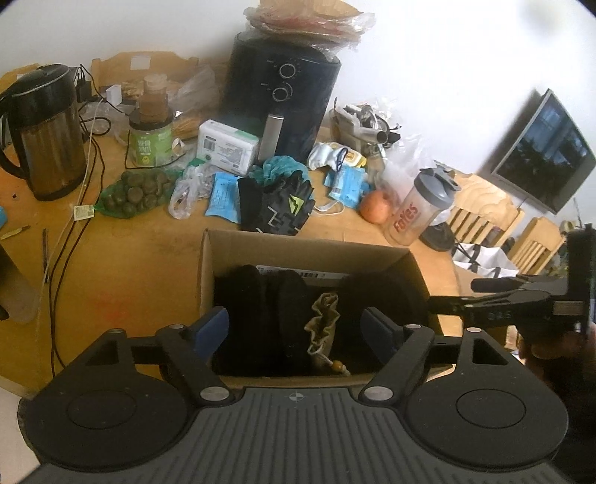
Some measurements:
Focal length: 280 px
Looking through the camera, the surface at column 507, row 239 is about 0.880 m away.
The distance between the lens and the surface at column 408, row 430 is 0.045 m.
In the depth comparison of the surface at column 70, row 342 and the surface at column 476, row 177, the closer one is the surface at column 70, row 342.
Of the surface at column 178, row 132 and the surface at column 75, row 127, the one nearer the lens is the surface at column 75, row 127.
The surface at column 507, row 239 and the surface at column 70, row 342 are 1.345 m apart.
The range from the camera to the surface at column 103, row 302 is 0.344 m.
